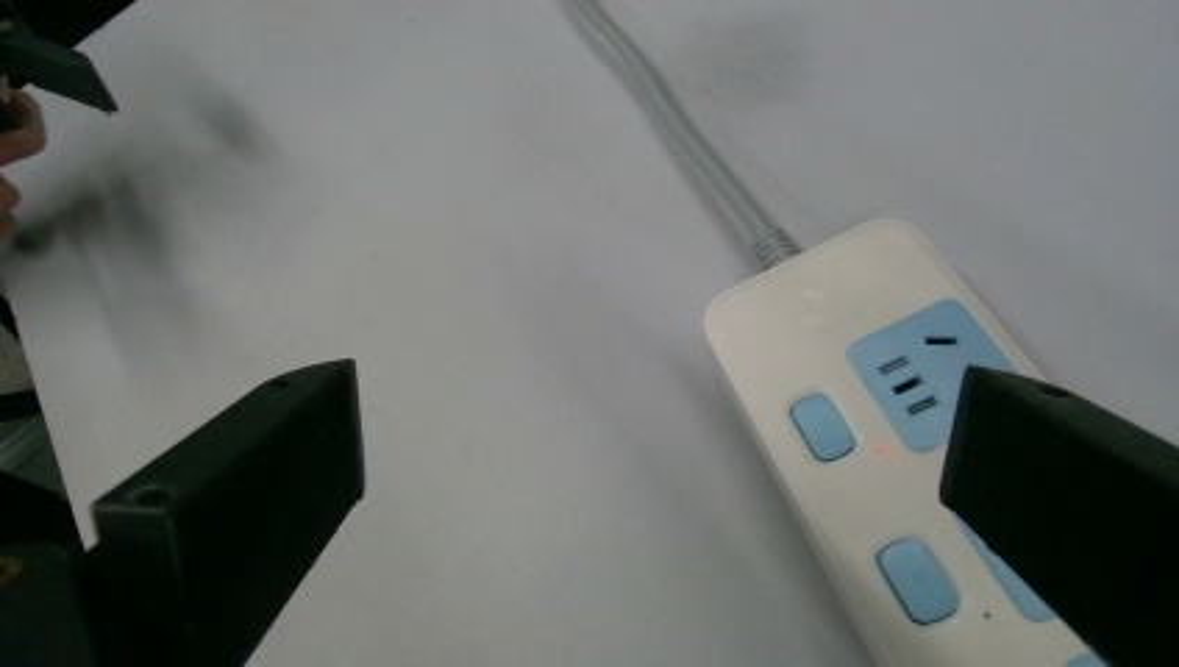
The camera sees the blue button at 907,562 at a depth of 14.2 cm.
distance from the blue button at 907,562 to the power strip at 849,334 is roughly 6.0 cm
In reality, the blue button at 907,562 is 1.2 cm wide.
